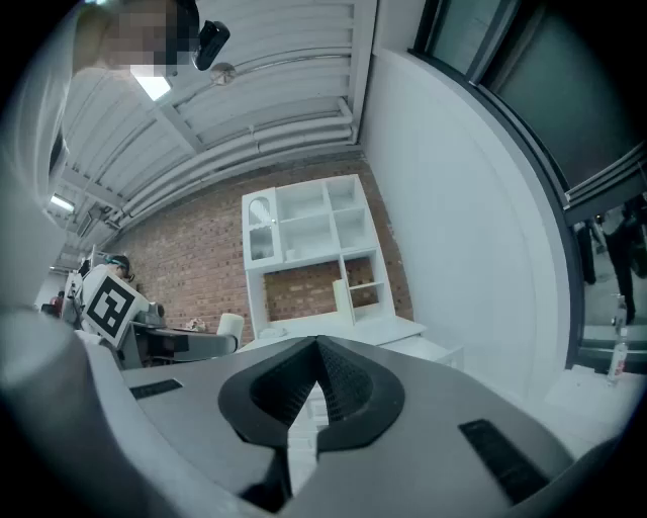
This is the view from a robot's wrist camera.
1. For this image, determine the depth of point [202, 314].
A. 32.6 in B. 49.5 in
B
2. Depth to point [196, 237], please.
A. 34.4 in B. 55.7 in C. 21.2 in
B
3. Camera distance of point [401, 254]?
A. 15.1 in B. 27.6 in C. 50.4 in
C
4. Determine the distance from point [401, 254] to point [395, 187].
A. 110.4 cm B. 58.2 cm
B
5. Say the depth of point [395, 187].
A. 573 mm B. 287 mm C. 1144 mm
C
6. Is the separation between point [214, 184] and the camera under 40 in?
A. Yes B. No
B
